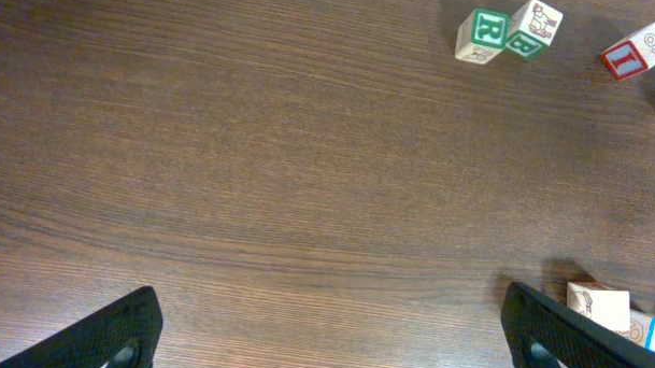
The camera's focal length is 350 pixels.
Seen from the camera, the spot at pixel 467,294 lies at a depth of 29 centimeters.
Comparing how far the spot at pixel 274,274 and the spot at pixel 602,336 are from the camera, the nearer is the spot at pixel 602,336.
The depth of the spot at pixel 410,334 is 29 centimeters.
In camera coordinates, the spot at pixel 452,9 has a depth of 31 centimeters.
In camera coordinates, the spot at pixel 232,62 has a depth of 30 centimeters.
